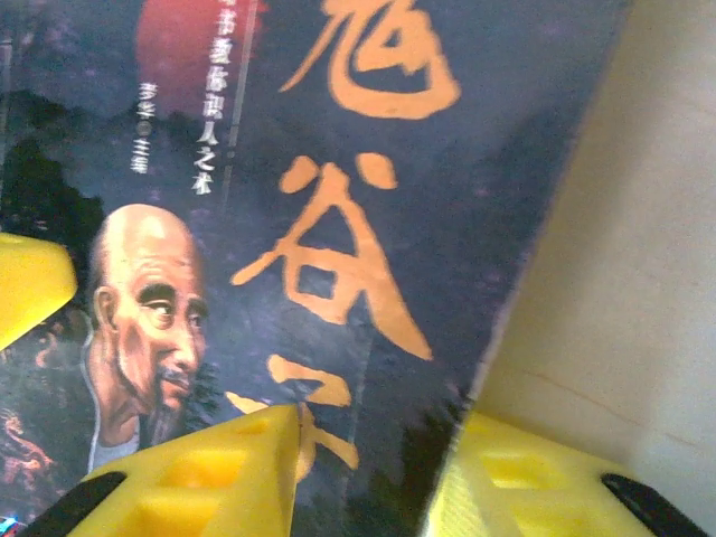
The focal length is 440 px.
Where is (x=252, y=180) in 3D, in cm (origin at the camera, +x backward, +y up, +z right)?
(-8.9, 1.8, -2.1)

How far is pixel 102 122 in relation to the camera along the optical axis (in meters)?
0.10

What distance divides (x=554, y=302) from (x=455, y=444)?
2.9 centimetres

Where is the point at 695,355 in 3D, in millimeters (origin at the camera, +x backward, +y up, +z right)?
(-64, -13, 50)

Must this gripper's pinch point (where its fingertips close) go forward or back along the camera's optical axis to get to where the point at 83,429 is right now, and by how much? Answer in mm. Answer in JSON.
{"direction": "forward", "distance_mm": 35}

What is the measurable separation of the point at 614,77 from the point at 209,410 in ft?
0.34

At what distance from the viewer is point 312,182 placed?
0.269 feet

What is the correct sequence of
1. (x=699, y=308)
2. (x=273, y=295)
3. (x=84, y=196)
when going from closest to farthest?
(x=699, y=308) → (x=273, y=295) → (x=84, y=196)

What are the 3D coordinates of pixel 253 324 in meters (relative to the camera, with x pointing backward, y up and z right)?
(-0.093, -0.012, -0.022)

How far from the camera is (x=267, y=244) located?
0.293 feet

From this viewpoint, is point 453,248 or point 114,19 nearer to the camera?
point 453,248

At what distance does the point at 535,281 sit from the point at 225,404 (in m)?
0.07

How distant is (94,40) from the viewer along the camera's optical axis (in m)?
0.10

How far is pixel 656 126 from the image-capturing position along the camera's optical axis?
0.07 metres

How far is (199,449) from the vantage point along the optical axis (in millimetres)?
71

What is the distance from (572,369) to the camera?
0.07 metres

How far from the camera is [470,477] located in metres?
0.06

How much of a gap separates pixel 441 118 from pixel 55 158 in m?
0.10

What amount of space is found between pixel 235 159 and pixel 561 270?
6.5 centimetres

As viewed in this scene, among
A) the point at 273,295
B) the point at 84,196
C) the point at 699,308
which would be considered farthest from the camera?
the point at 84,196

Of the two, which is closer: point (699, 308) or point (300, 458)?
point (699, 308)

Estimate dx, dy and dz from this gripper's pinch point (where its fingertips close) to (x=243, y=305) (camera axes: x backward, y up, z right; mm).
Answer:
(-1, 26, -26)

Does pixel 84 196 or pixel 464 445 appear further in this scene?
pixel 84 196

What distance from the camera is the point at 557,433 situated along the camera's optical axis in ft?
0.25

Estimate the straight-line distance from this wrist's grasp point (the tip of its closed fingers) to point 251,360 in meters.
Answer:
0.03

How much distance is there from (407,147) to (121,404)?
0.339 feet

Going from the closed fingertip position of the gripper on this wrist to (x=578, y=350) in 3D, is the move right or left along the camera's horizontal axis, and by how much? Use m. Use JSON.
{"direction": "right", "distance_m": 0.036}
